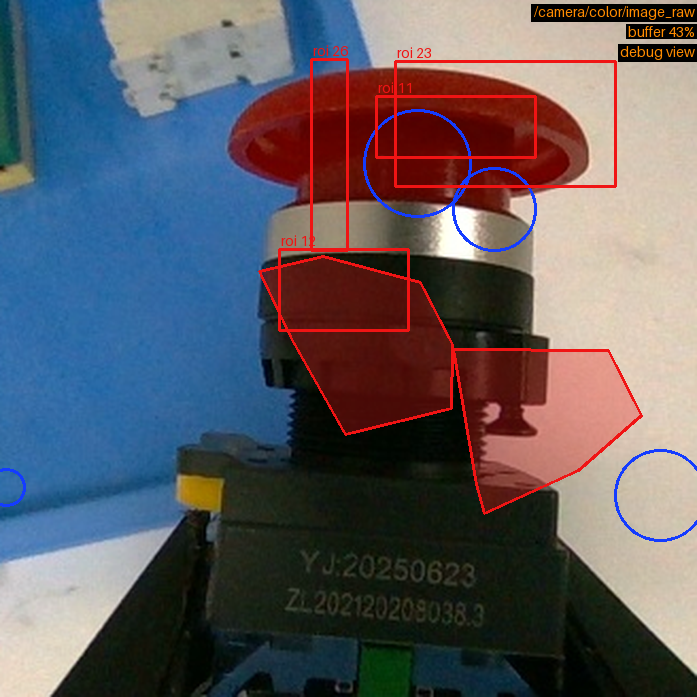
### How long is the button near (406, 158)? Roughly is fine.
~3 centimetres

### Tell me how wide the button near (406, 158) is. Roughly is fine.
~1 centimetre

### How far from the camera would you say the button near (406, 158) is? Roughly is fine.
~8 centimetres

